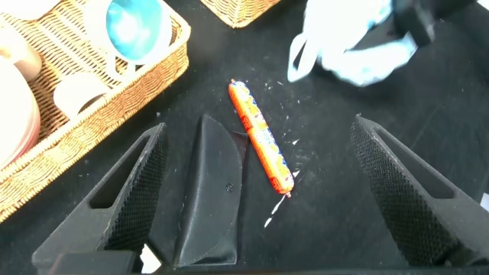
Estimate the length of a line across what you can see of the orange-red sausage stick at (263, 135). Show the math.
True size ~ 2.9 cm
Edge pixels: (251, 142), (271, 132)
Size in the image = sqrt((271 - 251)**2 + (142 - 132)**2) = 22 px
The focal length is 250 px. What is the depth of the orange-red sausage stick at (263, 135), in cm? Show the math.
Depth = focal length * true size / size in the image = 250 * 2.9 / 22 = 33.0 cm
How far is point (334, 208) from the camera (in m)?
0.324
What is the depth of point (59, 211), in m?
0.270
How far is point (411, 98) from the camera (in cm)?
42.1
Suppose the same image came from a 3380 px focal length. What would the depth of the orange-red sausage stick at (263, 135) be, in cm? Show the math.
Depth = focal length * true size / size in the image = 3380 * 2.9 / 22 = 445.5 cm
